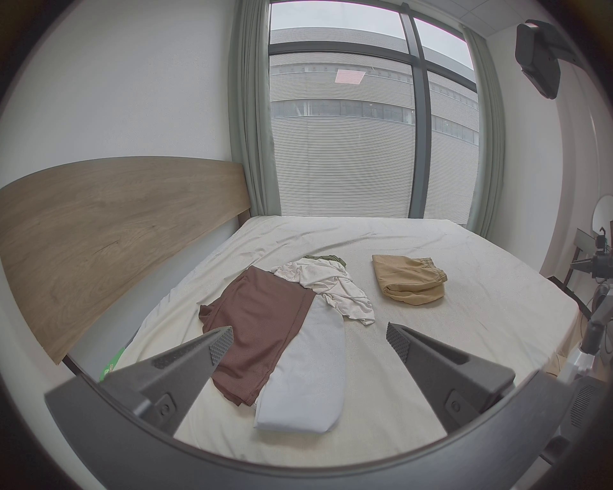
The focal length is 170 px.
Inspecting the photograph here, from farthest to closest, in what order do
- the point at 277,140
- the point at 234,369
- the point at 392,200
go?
1. the point at 392,200
2. the point at 277,140
3. the point at 234,369

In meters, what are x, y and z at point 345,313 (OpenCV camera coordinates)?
(0.107, 0.182, 0.418)

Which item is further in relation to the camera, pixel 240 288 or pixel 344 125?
pixel 344 125

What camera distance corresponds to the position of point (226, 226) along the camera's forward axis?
105.9 centimetres

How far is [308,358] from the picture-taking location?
0.299 metres

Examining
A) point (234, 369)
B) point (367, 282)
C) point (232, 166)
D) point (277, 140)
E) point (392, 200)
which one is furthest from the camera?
point (392, 200)

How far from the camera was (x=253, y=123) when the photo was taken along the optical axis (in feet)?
3.511

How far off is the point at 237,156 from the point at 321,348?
1.429 meters

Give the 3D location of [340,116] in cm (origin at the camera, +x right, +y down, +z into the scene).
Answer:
(29.7, -111.8, 119.3)

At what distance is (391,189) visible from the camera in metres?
1.423

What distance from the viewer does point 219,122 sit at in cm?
94.4

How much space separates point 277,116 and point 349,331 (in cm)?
161.1

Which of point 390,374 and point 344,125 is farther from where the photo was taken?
point 344,125

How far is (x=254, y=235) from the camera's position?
962 millimetres

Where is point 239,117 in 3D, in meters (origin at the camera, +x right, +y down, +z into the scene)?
(-0.529, -1.022, 1.052)

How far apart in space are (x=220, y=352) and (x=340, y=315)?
15.47 inches

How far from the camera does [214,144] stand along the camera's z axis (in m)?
0.911

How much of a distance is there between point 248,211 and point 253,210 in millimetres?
49

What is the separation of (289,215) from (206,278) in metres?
1.065

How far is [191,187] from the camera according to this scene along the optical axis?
659 mm

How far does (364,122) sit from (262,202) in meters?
1.155

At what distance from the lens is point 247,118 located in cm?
105.4
